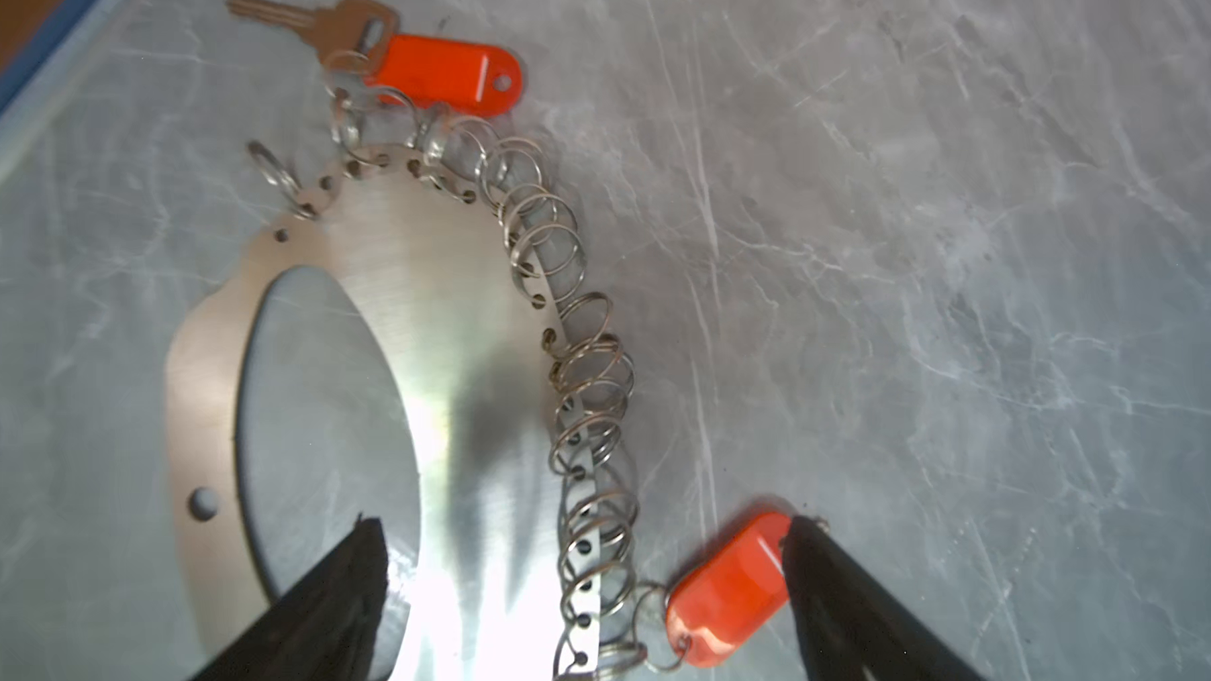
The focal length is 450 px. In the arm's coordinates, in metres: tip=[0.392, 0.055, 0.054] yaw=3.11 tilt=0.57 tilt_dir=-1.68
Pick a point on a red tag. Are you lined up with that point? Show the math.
Red tag: at (725, 590)
Where the gripper would land: (576, 484)
Gap right in the picture ≈ 0.043 m
Gap up in the picture ≈ -0.028 m
Picture right, in the arm's axes = (cos(yaw), sin(yaw)) = (cos(3.11), sin(3.11)) = (-1.000, 0.032)
Picture up, in the arm's axes = (-sin(yaw), cos(yaw)) = (-0.032, -1.000)
Move = gap right * picture right + gap up * picture up = 0.043 * (-1.000, 0.032) + (-0.028) * (-0.032, -1.000) = (-0.042, 0.029) m
Target = tip + move = (0.392, 0.055) + (-0.042, 0.029) = (0.350, 0.084) m
Length of the move = sqrt((-0.042)^2 + 0.029^2) = 0.051 m
Lined up (within 0.02 m)? 0.051 >= 0.02, so no
